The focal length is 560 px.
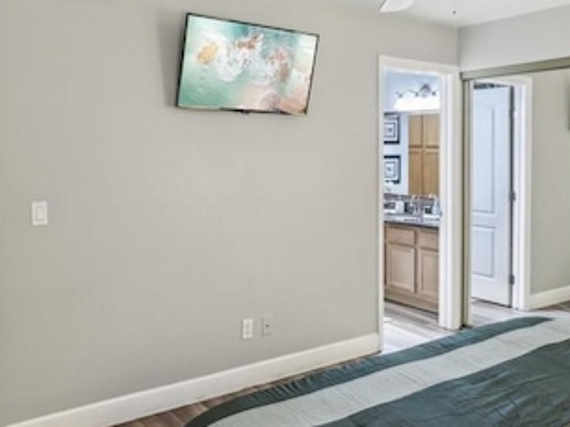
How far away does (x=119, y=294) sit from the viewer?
9.82ft

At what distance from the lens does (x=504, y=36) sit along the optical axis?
13.3 feet

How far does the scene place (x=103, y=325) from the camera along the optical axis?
9.69 feet

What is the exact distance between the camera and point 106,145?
2862mm

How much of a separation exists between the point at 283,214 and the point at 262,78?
87 cm

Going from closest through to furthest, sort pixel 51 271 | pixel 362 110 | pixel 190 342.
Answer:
pixel 51 271
pixel 190 342
pixel 362 110

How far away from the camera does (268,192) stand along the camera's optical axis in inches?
137

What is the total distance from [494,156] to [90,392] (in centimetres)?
346

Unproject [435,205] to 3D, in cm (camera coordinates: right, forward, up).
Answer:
(156, 579, 10)

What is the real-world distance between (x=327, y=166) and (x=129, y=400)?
6.07 feet

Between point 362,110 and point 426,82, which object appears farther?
point 426,82

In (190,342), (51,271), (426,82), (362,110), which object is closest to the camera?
(51,271)

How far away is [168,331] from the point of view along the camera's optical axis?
318 centimetres

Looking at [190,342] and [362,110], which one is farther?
[362,110]

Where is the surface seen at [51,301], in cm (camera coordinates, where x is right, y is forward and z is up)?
(-115, 278, -42)

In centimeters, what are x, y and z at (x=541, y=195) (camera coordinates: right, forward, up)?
(195, 426, 15)

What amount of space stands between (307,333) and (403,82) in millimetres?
3563

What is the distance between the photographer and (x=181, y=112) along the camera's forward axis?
10.1 feet

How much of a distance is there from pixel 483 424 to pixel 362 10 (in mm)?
2872

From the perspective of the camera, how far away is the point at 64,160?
2.74m

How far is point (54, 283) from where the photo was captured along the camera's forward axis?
278 cm

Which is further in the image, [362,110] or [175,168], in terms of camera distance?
[362,110]

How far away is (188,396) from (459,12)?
311 centimetres
